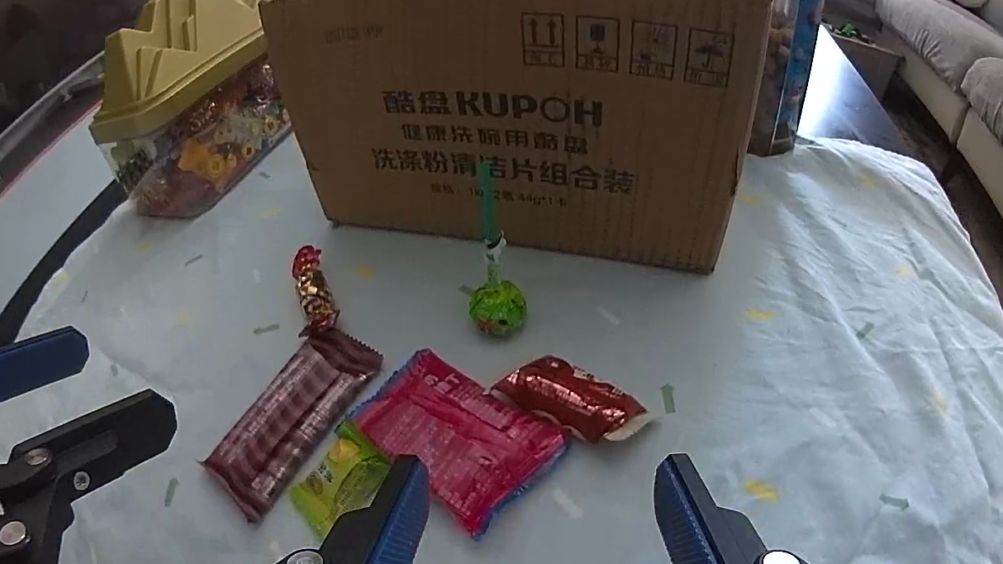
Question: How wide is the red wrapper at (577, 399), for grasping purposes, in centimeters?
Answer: 2.4 centimeters.

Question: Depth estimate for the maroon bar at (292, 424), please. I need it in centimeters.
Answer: 20.0 centimeters.

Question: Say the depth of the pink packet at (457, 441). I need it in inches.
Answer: 7.3 inches.

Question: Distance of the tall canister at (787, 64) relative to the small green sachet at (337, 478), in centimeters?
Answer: 35.2 centimeters.

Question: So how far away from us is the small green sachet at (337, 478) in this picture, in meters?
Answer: 0.176 meters.

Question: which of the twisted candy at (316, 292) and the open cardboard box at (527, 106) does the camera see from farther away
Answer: The twisted candy.

